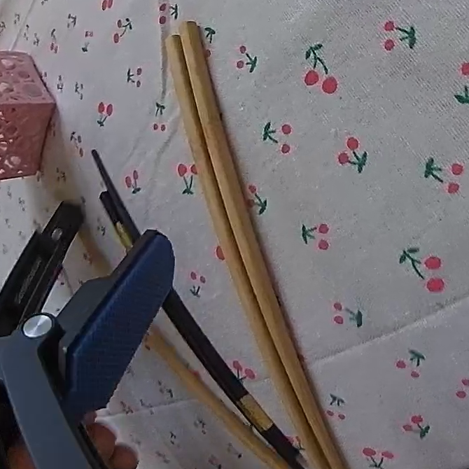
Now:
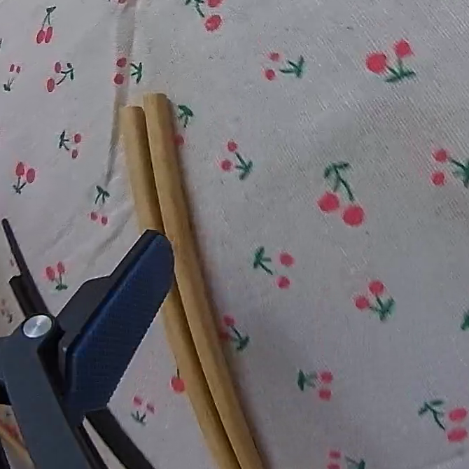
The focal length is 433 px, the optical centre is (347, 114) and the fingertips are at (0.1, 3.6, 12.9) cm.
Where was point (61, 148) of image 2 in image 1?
[128, 82]
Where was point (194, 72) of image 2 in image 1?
[212, 1]
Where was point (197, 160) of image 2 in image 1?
[220, 65]
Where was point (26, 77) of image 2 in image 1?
[97, 38]
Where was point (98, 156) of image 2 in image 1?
[154, 80]
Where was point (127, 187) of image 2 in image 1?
[175, 98]
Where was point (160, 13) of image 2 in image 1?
out of view
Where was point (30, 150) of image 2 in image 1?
[107, 91]
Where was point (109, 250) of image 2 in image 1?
[168, 149]
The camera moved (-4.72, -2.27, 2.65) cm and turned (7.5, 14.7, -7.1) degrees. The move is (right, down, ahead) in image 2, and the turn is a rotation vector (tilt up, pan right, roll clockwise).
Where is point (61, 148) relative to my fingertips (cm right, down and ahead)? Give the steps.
Match in image 1: (128, 82)
Lens distortion: too large to triangulate
Estimated depth ≈ 14.5 cm
Right of the camera ≈ -11.5 cm
Down from the camera ≈ 1.4 cm
Offset = (right, down, depth) - fingertips = (-11.5, 1.4, 14.5) - (0.1, 3.6, 12.9) = (-11.6, -2.2, 1.6) cm
Between the fingers? no
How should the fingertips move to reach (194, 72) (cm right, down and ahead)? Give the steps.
Match in image 1: (212, 1)
Lens distortion: large, but it mostly cancels out here
Without the rotation = (212, 1) rotated by (-7.5, -14.7, 7.1) degrees = (97, 26)
Disparity in x = 97 - 194 = -97 px
Pixels from centre = 97 - 347 = -250 px
Depth = (focal length × move right - pixels from centre × move ahead) / disparity = (433 × (-4.72) - (-250) × 2.65) / (-97) = (-2043.76 - (-662.5)) / (-97) = -1381.26 / (-97) = 14.2 cm
Right of the camera ≈ -5.3 cm
Down from the camera ≈ -1.5 cm
Offset = (right, down, depth) - fingertips = (-5.3, -1.5, 14.2) - (0.1, 3.6, 12.9) = (-5.4, -5.1, 1.3) cm
Between the fingers? no
